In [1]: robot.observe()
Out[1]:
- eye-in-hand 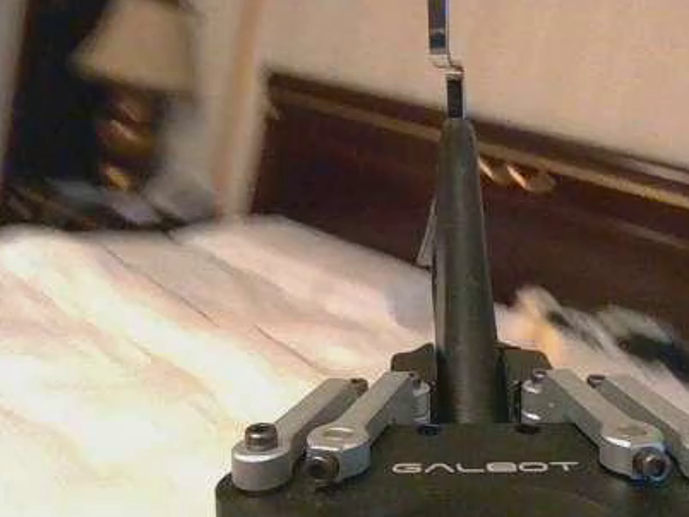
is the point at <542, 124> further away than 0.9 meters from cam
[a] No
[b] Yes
[b]
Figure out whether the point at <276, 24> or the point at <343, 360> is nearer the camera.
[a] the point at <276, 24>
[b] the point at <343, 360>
[b]
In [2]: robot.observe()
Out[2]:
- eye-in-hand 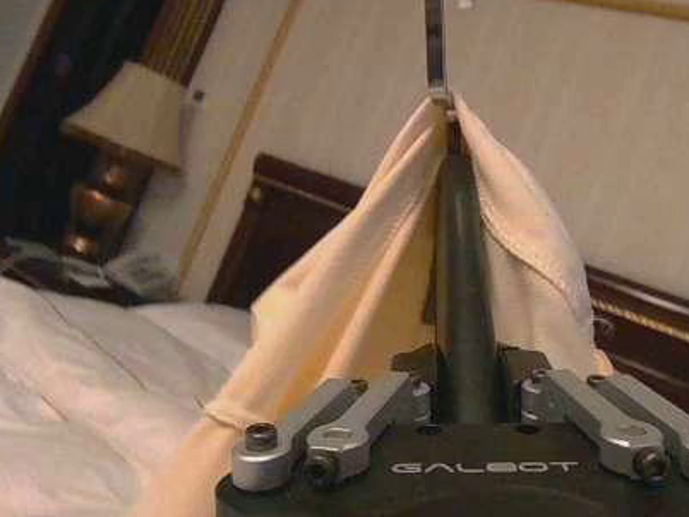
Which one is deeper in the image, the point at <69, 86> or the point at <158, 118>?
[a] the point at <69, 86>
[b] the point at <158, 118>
[a]
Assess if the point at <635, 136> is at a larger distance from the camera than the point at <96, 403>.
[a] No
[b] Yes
[b]
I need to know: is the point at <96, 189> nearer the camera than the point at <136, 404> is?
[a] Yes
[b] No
[b]
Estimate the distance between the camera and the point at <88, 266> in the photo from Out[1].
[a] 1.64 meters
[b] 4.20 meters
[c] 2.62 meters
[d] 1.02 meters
[a]
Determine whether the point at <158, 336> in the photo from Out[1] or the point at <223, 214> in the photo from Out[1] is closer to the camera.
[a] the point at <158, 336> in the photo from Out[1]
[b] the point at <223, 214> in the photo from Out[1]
[a]
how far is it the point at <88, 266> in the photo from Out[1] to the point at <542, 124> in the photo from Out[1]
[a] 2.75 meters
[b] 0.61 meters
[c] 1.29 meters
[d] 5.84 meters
[c]
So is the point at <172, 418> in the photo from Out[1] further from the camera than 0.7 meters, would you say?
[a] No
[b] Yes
[b]
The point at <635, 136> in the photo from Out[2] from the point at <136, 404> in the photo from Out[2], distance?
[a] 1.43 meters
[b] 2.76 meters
[a]
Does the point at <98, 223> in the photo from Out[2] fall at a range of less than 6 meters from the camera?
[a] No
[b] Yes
[b]
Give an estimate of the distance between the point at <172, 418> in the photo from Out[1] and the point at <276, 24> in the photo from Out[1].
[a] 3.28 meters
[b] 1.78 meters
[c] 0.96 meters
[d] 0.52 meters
[b]
